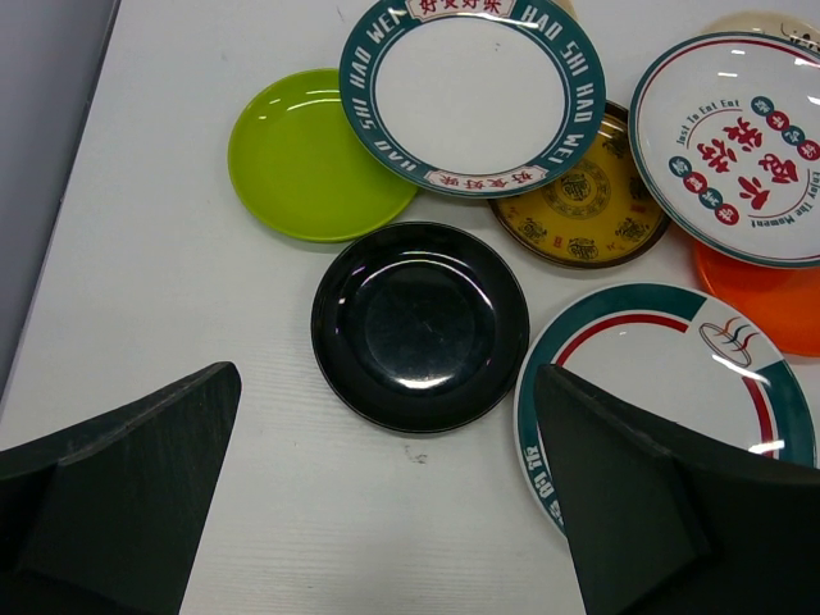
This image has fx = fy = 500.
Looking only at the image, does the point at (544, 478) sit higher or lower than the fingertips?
Lower.
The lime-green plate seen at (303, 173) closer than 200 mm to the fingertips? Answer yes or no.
No.
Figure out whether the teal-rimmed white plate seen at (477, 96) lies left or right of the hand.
Right.
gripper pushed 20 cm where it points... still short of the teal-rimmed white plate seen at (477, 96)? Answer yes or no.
Yes.
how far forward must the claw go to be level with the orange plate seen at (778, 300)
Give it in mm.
161 mm.
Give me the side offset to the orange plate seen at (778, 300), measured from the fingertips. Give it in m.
Right by 0.281 m.
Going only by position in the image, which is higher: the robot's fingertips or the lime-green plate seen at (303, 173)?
The lime-green plate seen at (303, 173).
